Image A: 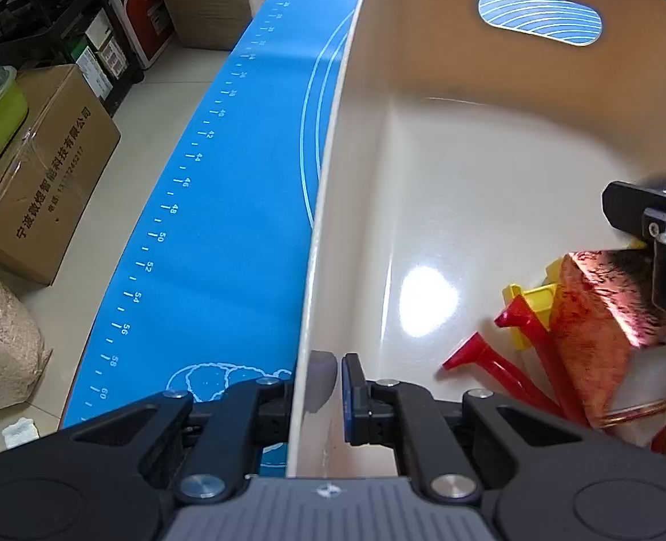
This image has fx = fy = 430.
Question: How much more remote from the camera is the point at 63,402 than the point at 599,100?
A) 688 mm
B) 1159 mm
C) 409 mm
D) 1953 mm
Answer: C)

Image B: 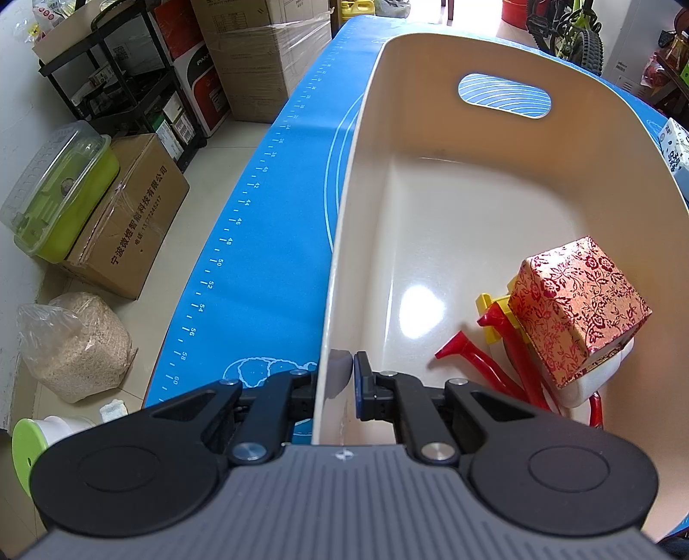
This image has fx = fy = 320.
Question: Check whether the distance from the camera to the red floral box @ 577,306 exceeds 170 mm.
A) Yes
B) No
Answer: B)

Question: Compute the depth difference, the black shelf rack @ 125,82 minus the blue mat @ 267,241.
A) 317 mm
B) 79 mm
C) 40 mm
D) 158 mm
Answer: A)

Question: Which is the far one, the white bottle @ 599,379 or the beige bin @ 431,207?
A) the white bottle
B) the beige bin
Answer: B)

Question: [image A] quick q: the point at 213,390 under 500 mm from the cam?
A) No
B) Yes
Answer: B)

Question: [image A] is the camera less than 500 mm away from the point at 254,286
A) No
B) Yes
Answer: B)

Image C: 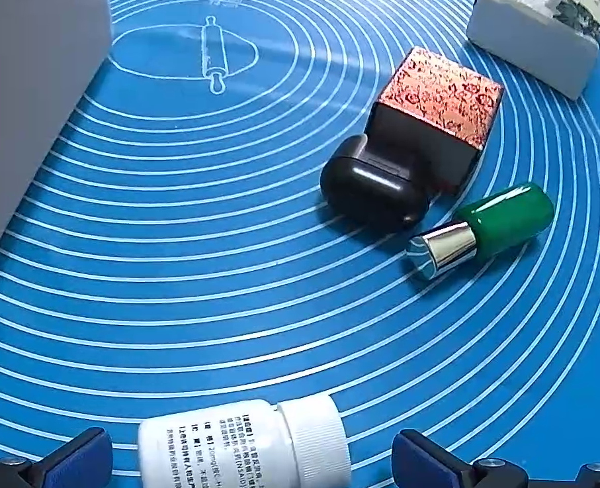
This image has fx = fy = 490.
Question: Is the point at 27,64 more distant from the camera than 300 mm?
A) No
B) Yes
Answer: A)

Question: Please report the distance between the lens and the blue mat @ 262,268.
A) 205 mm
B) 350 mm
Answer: A)

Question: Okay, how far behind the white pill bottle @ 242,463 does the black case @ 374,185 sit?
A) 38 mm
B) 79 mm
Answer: B)

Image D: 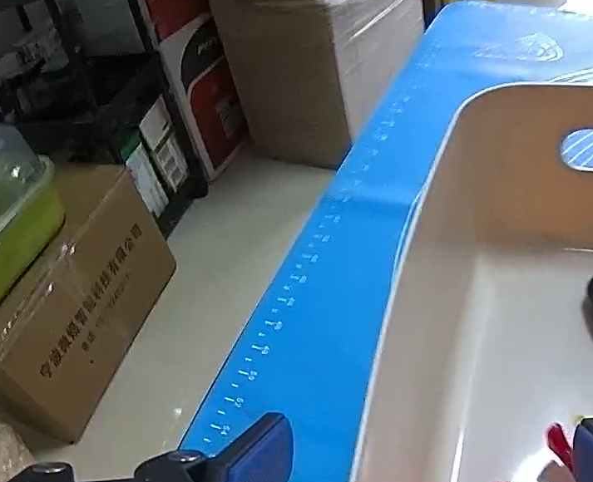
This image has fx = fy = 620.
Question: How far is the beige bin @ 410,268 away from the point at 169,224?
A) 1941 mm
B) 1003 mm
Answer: B)

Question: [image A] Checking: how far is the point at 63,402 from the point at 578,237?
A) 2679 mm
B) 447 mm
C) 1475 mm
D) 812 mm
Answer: D)

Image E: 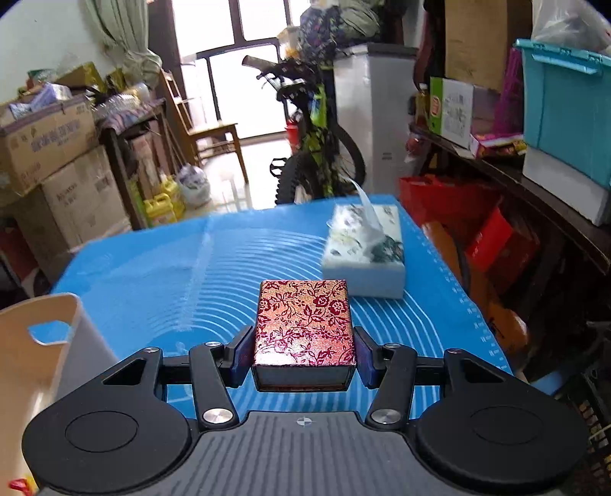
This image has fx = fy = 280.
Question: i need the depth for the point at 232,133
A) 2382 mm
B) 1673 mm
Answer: B)

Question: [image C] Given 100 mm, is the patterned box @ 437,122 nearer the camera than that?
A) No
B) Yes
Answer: A)

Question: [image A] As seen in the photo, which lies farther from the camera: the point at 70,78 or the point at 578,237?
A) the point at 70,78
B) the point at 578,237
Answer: A)

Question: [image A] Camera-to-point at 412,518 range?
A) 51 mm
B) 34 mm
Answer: A)

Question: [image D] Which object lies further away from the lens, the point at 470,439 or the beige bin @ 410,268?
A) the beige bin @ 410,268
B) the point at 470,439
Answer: B)

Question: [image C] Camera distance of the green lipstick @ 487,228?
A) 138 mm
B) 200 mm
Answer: B)

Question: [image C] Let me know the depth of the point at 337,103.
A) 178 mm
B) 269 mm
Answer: B)

